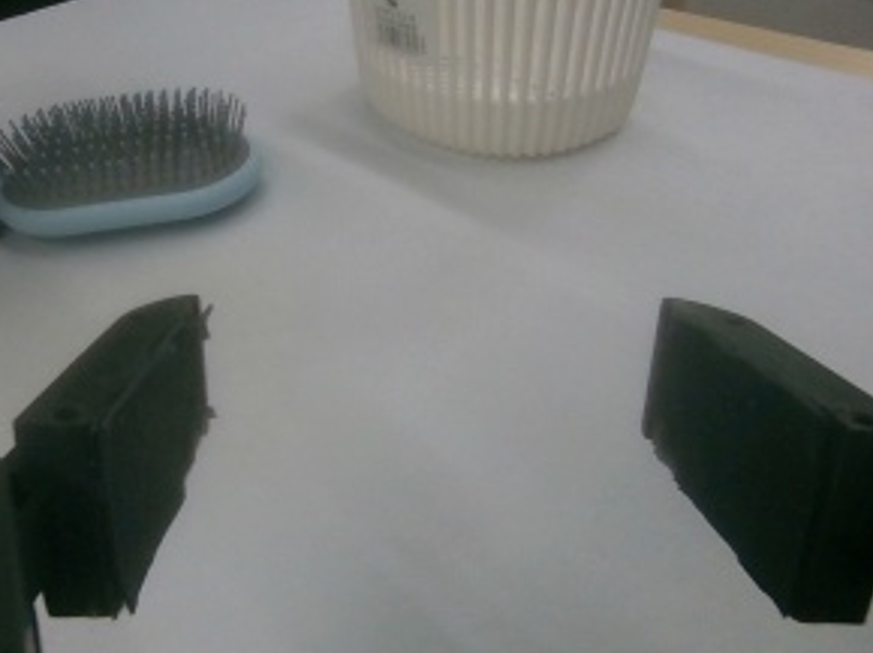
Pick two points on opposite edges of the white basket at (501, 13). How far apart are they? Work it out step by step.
Actual size ≈ 13.4 cm
Edge pixels: (356, 43), (648, 43)
Apparent size = 648 − 356 = 292 px
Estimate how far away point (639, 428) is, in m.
0.195
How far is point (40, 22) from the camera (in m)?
0.479
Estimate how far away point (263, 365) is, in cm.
22.2
